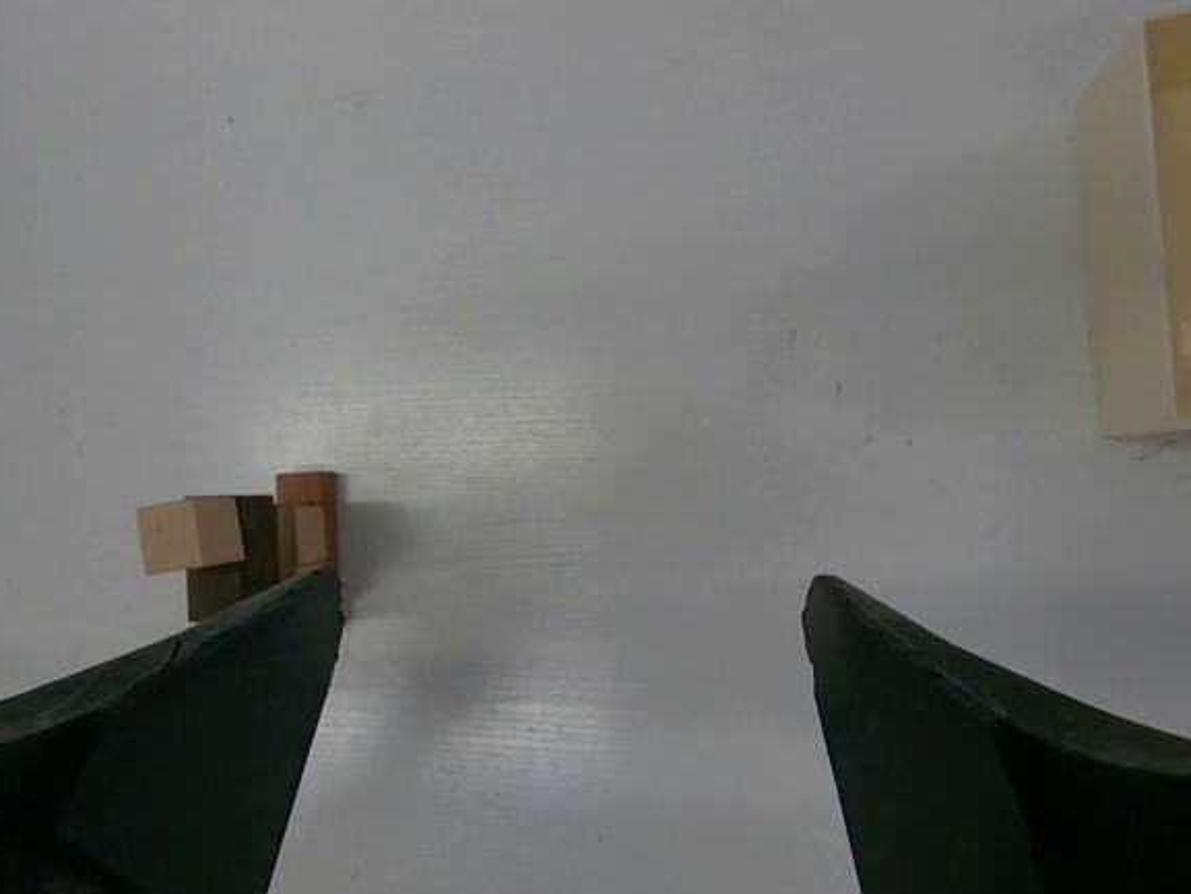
- What should the robot do to move the tan cube located at column 184, row 535 to where the pale wooden box located at column 1148, row 215 is? Give the distances along the camera's left/right, up/down and forward/back. In cm, please. Positive means left and up and forward. Format: JSON
- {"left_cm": -40.5, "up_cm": 13.3, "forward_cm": -1.5}
- Looking at the gripper camera image, is the tan cube located at column 184, row 535 narrower than 6 centimetres? Format: JSON
- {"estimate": true}
